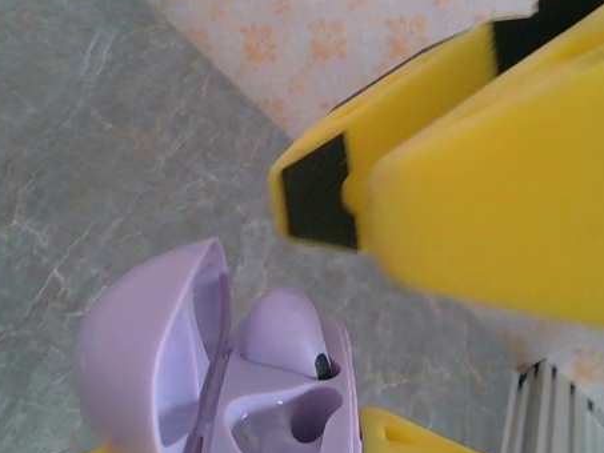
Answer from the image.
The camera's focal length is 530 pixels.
(1) Order the spot at pixel (x=492, y=69) and the spot at pixel (x=390, y=1) by distance to the camera: which is closest?
Solution: the spot at pixel (x=492, y=69)
(2) Along the viewing direction, how far away is the spot at pixel (x=155, y=304)? (in cm)
Solution: 6.8 cm
(3) Say the depth of the spot at pixel (x=596, y=4). (in cm)
Solution: 11.4 cm
(4) Compute the depth of the spot at pixel (x=556, y=391) in camera coordinates. (in cm)
Solution: 61.8 cm
(5) Are the camera and the spot at pixel (x=164, y=445) separated by more than 3.8 cm?
Solution: yes
